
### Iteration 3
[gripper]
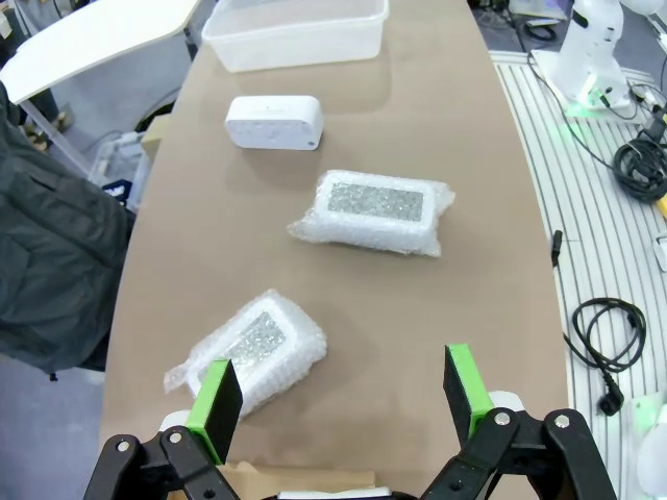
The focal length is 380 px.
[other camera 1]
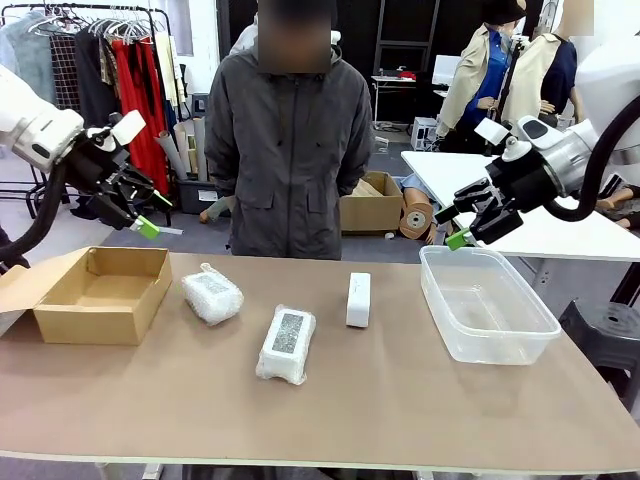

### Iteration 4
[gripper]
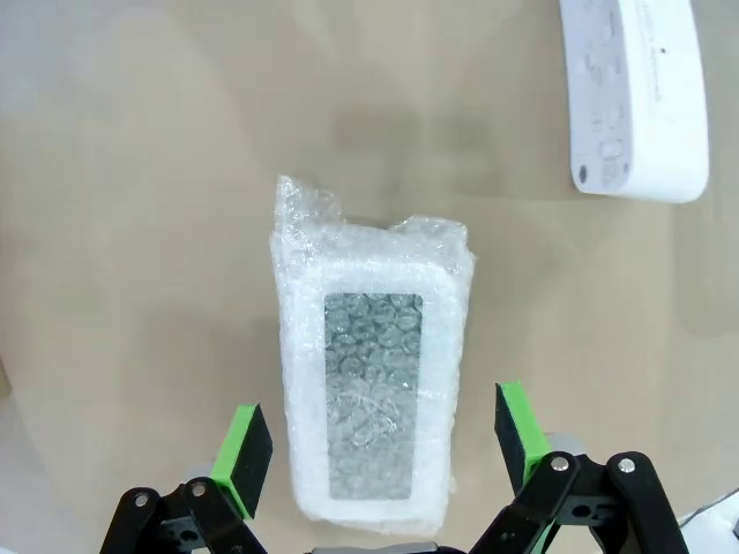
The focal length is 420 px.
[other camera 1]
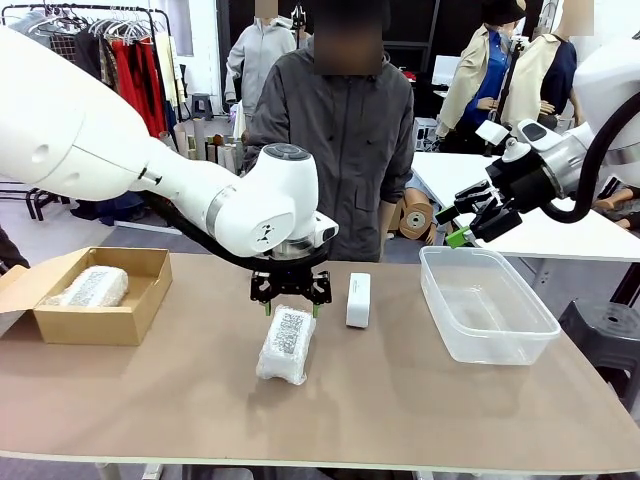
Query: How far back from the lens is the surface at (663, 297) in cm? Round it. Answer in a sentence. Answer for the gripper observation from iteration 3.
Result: The estimated depth of the surface at (663, 297) from the camera is 51 centimetres.
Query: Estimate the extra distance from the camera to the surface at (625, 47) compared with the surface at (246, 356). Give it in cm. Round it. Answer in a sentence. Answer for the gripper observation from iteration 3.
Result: The difference in camera distance, the surface at (625, 47) minus the surface at (246, 356), is 129 centimetres.
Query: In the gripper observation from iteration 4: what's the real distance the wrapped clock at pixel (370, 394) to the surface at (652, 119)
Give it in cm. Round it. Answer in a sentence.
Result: As the crow flies, the wrapped clock at pixel (370, 394) to the surface at (652, 119) is 17 centimetres.
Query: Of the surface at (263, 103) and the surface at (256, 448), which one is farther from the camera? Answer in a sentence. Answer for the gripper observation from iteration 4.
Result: Between the surface at (256, 448) and the surface at (263, 103), the more distant from the lens is the surface at (263, 103).
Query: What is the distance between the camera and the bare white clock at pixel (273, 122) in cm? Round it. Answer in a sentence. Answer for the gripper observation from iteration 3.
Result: The camera is separated from the bare white clock at pixel (273, 122) by 49 centimetres.
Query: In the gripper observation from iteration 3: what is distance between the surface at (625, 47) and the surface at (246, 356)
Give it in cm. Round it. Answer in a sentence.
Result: Measured in 3D, the distance from the surface at (625, 47) to the surface at (246, 356) is 277 centimetres.
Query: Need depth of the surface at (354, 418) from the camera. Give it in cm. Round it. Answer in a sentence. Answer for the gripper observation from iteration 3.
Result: Seen from the camera, the surface at (354, 418) lies at a depth of 39 centimetres.
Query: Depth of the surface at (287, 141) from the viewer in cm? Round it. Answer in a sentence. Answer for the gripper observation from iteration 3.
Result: The camera is separated from the surface at (287, 141) by 53 centimetres.
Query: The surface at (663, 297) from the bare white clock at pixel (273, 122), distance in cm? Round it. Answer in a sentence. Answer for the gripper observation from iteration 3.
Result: The surface at (663, 297) and the bare white clock at pixel (273, 122) are 74 centimetres apart.
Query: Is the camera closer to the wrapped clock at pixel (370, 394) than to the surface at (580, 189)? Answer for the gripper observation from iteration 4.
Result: Yes.
